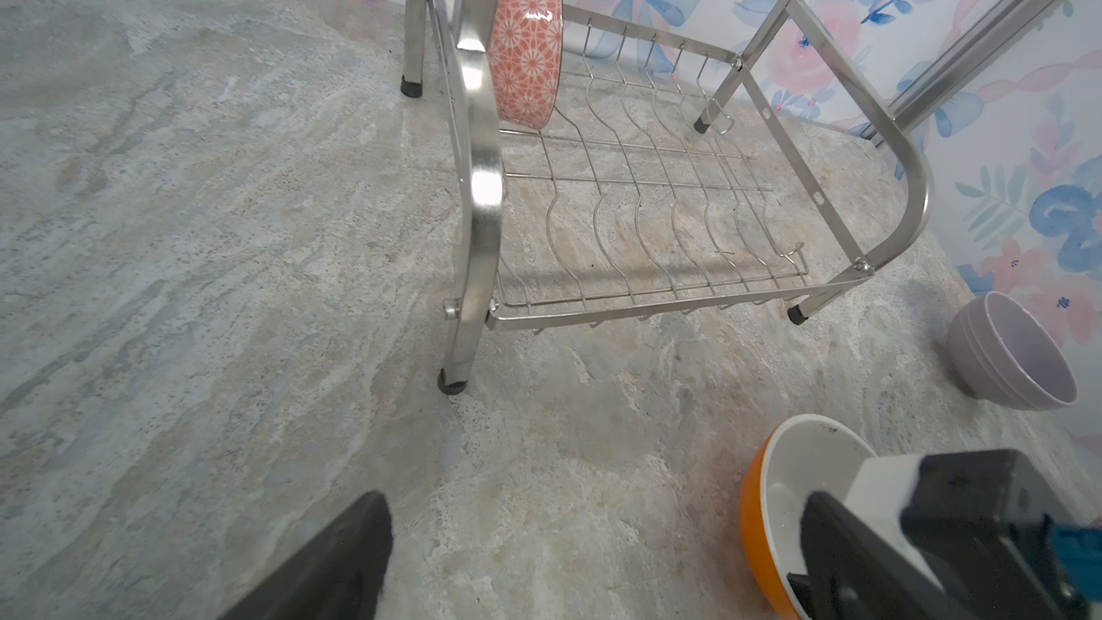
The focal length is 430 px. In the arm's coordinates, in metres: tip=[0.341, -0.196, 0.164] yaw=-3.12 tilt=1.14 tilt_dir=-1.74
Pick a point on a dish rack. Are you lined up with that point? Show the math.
Dish rack: at (630, 174)
Spot straight below the gripper: (474, 569)
Gap right in the picture ≈ 0.095 m
Gap up in the picture ≈ 0.293 m
Picture right, in the arm's axes = (cos(yaw), sin(yaw)) = (cos(-3.12), sin(-3.12)) = (-1.000, -0.022)
Picture up, in the arm's axes = (-sin(yaw), cos(yaw)) = (0.022, -1.000)
Move = gap right × picture right + gap up × picture up = 0.095 × (-1.000, -0.022) + 0.293 × (0.022, -1.000) = (-0.089, -0.295) m
New position = tip + move = (0.341, -0.196) + (-0.089, -0.295) = (0.252, -0.491) m
Length of the move = √((-0.089)² + (-0.295)²) = 0.308 m
Lined up (within 0.02 m)? 0.308 ≥ 0.02, so no
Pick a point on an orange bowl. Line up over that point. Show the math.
Orange bowl: at (812, 456)
Spot straight below the gripper: (474, 569)
Gap right in the picture ≈ 0.209 m
Gap up in the picture ≈ 0.060 m
Picture right, in the arm's axes = (cos(yaw), sin(yaw)) = (cos(-3.12), sin(-3.12)) = (-1.000, -0.022)
Picture up, in the arm's axes = (-sin(yaw), cos(yaw)) = (0.022, -1.000)
Move = gap right × picture right + gap up × picture up = 0.209 × (-1.000, -0.022) + 0.060 × (0.022, -1.000) = (-0.208, -0.065) m
New position = tip + move = (0.341, -0.196) + (-0.208, -0.065) = (0.133, -0.261) m
Length of the move = √((-0.208)² + (-0.065)²) = 0.218 m
Lined up before the move (within 0.02 m)? 0.218 ≥ 0.02, so no
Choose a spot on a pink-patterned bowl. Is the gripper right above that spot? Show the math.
Pink-patterned bowl: at (528, 28)
Spot straight below the gripper: (474, 569)
Gap right in the picture ≈ -0.030 m (measured in the arm's xy plane; from this camera angle, the point appears right of the landing spot)
Gap up in the picture ≈ 0.218 m
Picture right, in the arm's axes = (cos(yaw), sin(yaw)) = (cos(-3.12), sin(-3.12)) = (-1.000, -0.022)
Picture up, in the arm's axes = (-sin(yaw), cos(yaw)) = (0.022, -1.000)
Move = gap right × picture right + gap up × picture up = -0.030 × (-1.000, -0.022) + 0.218 × (0.022, -1.000) = (0.035, -0.217) m
New position = tip + move = (0.341, -0.196) + (0.035, -0.217) = (0.376, -0.413) m
Length of the move = √(0.035² + (-0.217)²) = 0.220 m
Lined up (within 0.02 m)? 0.220 ≥ 0.02, so no
